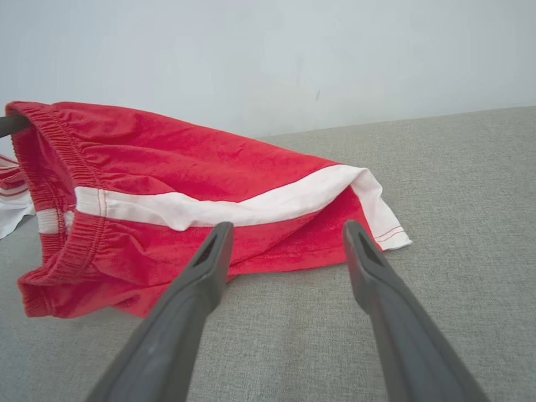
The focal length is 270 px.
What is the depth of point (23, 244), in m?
0.334
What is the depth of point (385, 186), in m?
0.272
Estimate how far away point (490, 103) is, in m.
0.488
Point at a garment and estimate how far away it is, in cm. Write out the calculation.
Location: (142, 176)
Opposite edges: (36, 210), (385, 204)
Span in the image = √((385 − 36)² + (210 − 204)²) = 349 px
Physical span ≈ 27.6 cm
Depth = focal length × physical span ÷ span in the image = 270 × 27.6 ÷ 349 = 21.4 cm
